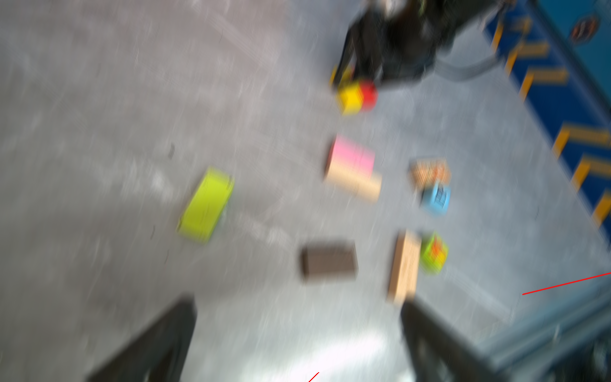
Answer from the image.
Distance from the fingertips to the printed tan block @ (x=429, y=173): 12 inches.
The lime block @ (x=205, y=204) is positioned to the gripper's left.
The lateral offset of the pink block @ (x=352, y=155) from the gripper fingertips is 3 inches to the right.
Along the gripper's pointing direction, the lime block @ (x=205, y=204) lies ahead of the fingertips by 5 inches.
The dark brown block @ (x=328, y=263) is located 6 inches from the end effector's fingertips.
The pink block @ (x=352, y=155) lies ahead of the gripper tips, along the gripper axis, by 8 inches.
